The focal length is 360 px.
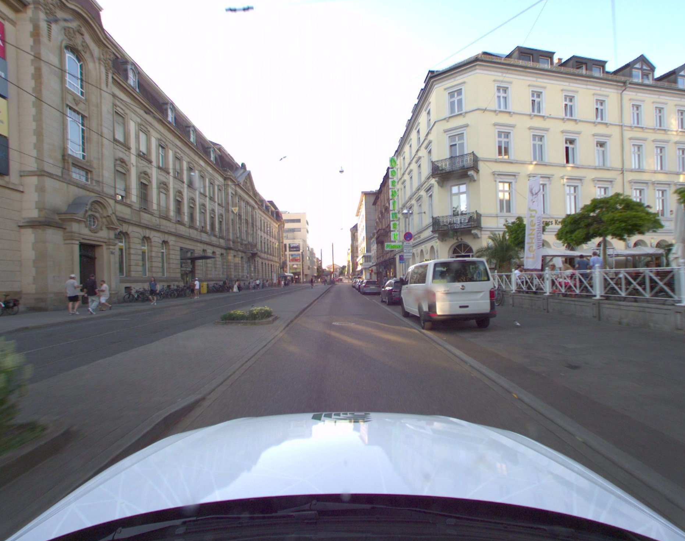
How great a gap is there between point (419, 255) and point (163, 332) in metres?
26.2

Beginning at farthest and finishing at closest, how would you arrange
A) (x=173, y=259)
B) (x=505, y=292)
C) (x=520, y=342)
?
1. (x=173, y=259)
2. (x=505, y=292)
3. (x=520, y=342)

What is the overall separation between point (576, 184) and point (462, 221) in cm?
989

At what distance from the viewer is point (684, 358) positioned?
560 cm

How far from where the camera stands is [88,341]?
8.62 m

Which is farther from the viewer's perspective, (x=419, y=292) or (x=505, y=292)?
(x=505, y=292)

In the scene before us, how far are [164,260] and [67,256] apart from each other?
568 inches

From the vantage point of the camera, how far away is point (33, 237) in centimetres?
1942

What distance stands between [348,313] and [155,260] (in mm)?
24869

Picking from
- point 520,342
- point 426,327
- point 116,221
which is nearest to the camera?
point 520,342

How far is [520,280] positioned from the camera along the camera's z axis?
47.9 ft

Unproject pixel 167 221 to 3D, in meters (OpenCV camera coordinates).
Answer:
(-17.27, -4.69, 34.86)

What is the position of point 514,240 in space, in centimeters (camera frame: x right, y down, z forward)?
(766, -129, 1604)

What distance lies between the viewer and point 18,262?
63.4 ft

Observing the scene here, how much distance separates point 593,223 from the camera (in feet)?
35.8

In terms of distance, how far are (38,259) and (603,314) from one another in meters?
25.9

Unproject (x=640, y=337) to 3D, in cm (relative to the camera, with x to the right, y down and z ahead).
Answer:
(604, 135, 732)

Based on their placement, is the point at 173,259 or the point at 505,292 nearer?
the point at 505,292

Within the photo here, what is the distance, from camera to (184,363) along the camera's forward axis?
20.3 feet

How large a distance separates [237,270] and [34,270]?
1443 inches

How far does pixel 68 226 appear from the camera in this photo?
2073 centimetres

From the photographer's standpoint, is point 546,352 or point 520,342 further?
point 520,342

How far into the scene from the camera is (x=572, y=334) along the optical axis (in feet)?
26.6
